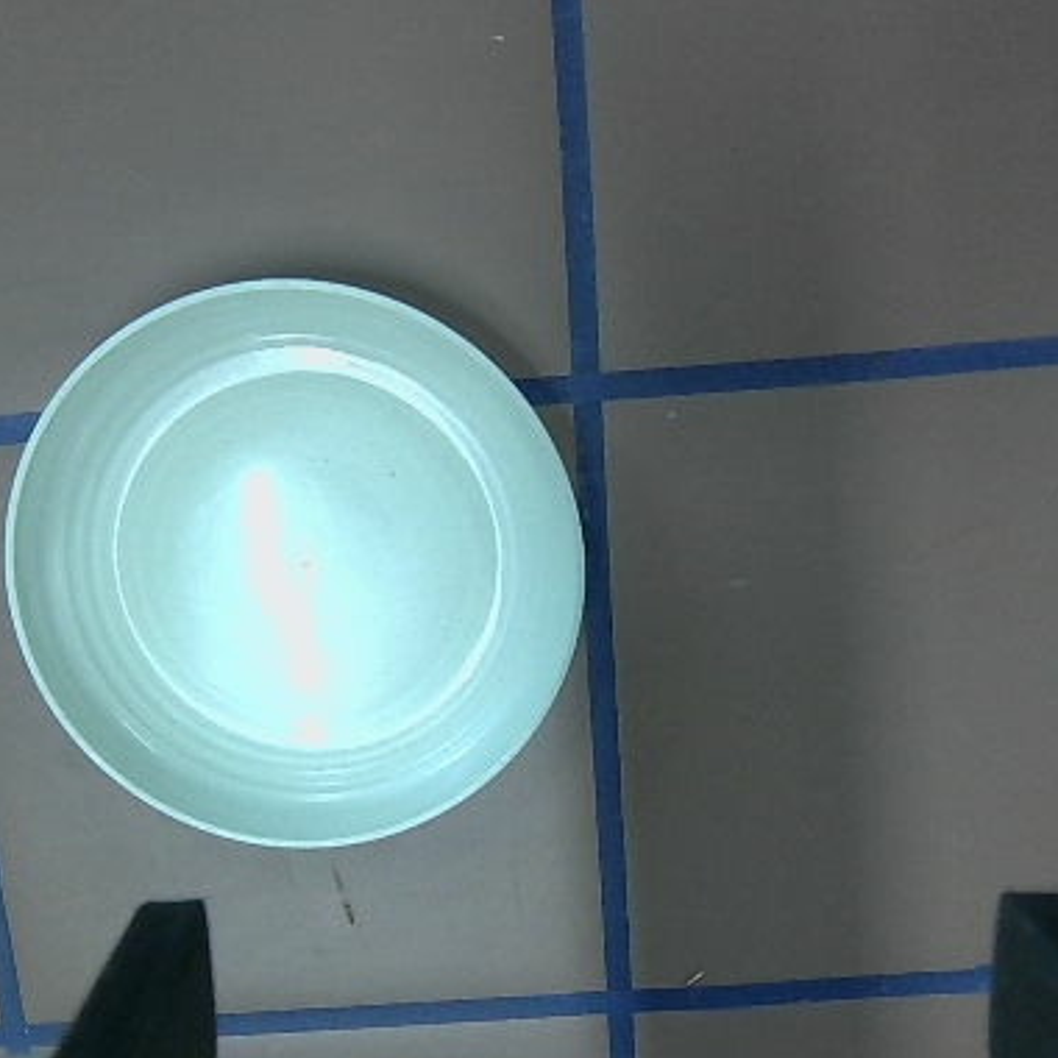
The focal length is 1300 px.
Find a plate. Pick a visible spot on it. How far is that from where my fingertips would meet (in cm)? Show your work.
Where the fingertips would meet: at (600, 927), depth ≈ 15.9 cm
Plate: at (296, 547), depth ≈ 45.5 cm
Forward = object depth - fingertip depth = 45.5 - 15.9 = 29.6 cm
Right of the fingertips ≈ -8.5 cm
Down from the fingertips ≈ -6.1 cm
Total distance = sqrt(forward^2 + right^2 + down^2) = sqrt(29.6^2 + (-8.5)^2 + (-6.1)^2) = 31.4 cm
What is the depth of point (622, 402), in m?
0.449
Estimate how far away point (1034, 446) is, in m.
0.451
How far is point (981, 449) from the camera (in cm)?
45.2
